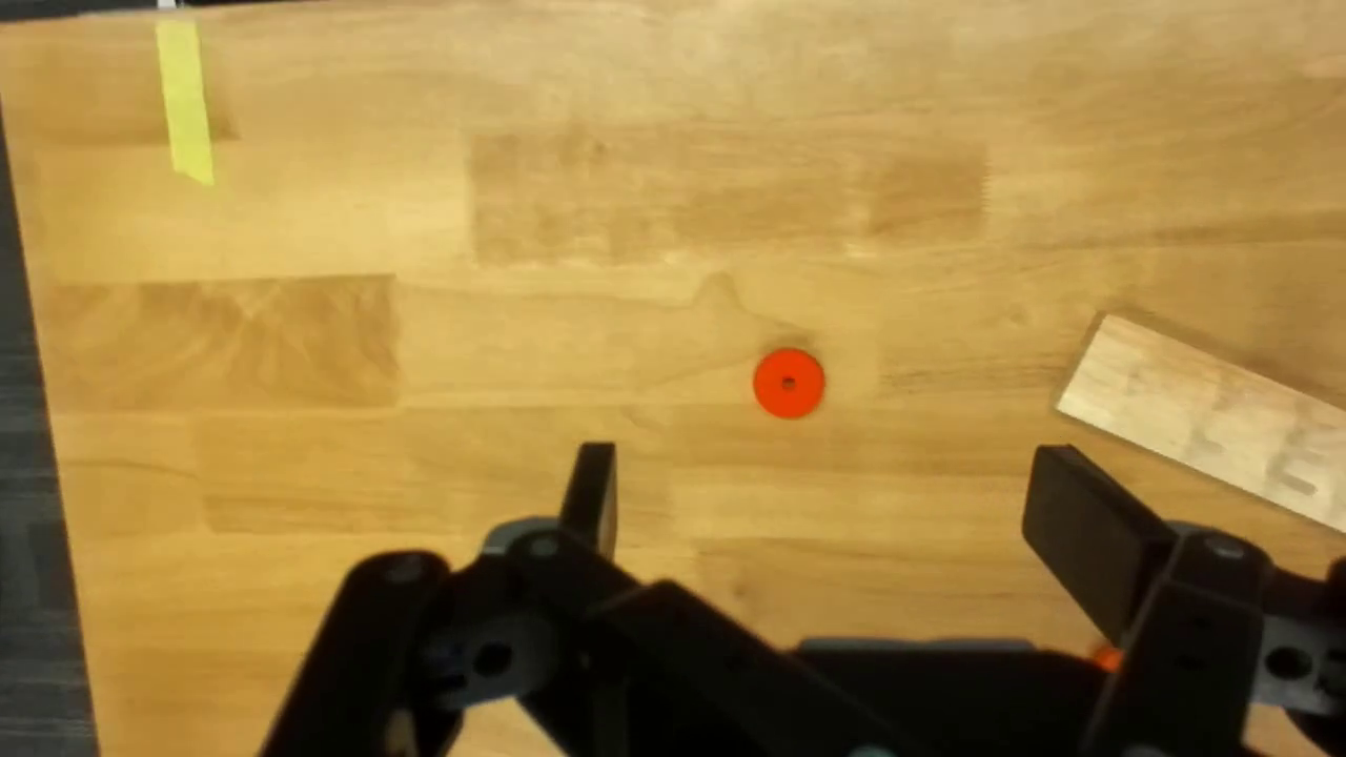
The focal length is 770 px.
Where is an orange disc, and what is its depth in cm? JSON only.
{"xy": [787, 380], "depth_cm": 40.7}
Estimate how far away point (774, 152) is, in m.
0.400
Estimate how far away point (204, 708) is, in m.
0.494
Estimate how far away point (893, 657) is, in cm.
9.5
